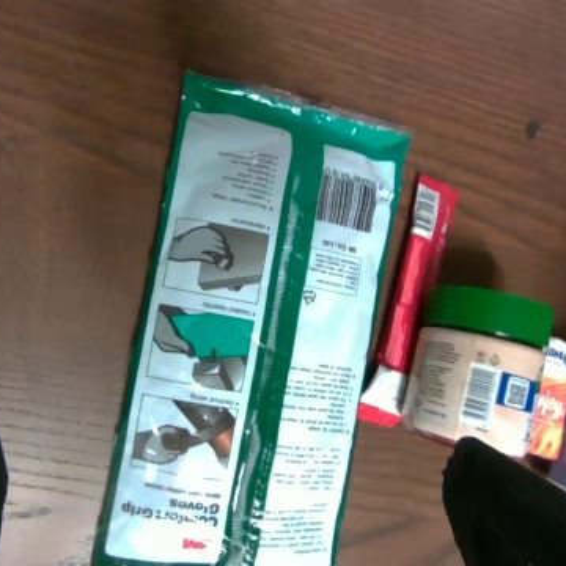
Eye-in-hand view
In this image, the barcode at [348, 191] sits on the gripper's right.
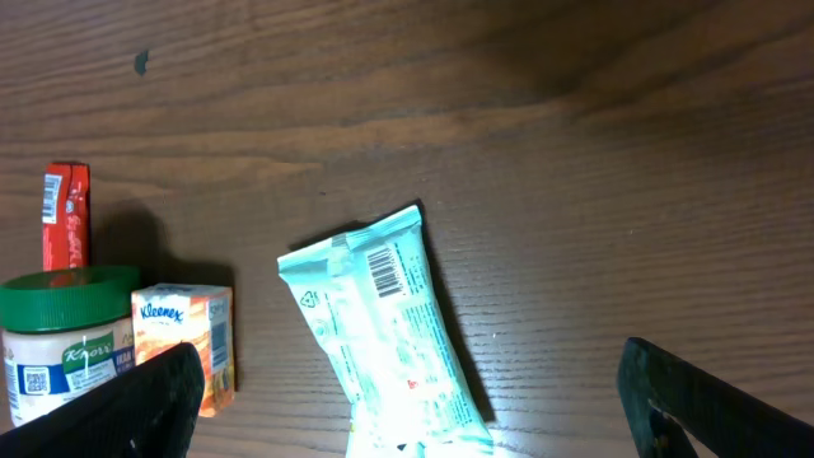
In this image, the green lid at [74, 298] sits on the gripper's left.
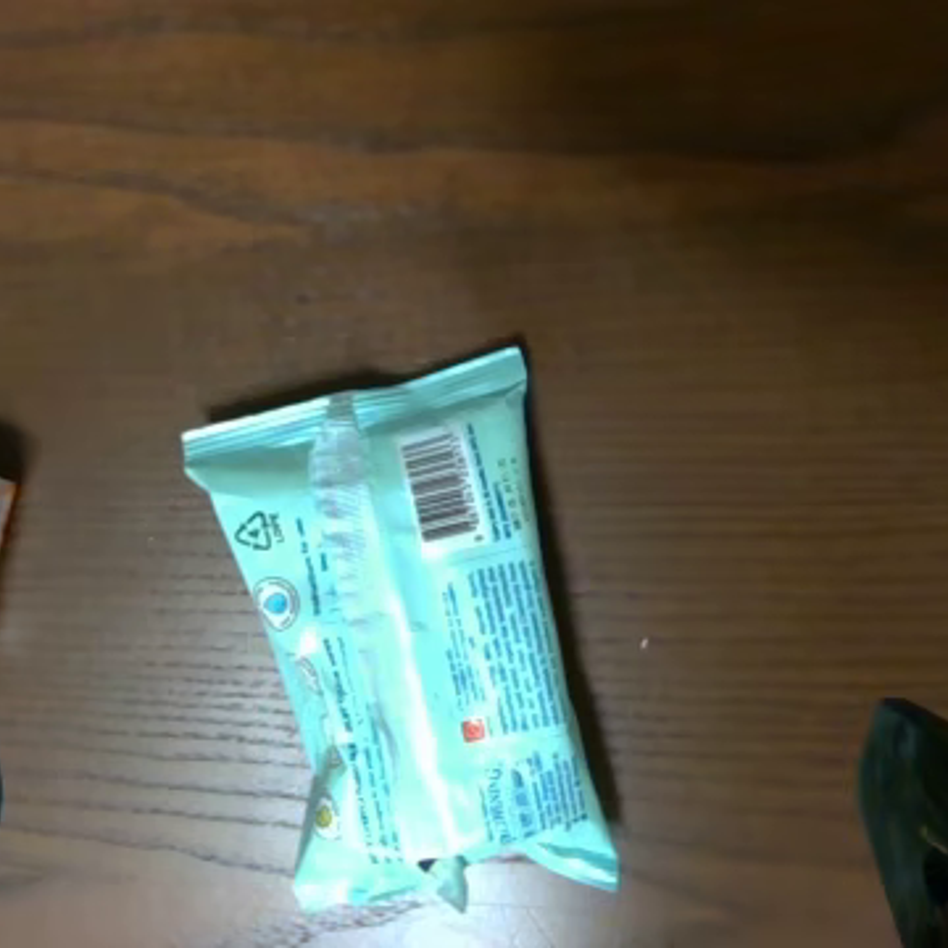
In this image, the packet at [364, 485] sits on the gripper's left.
